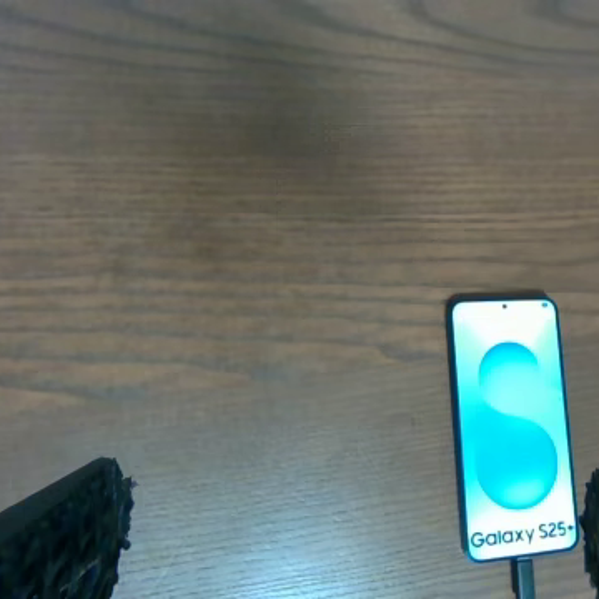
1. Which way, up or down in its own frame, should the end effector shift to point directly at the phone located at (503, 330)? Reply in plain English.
Move down.
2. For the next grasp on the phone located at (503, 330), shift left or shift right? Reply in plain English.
Pretty sure it's right.
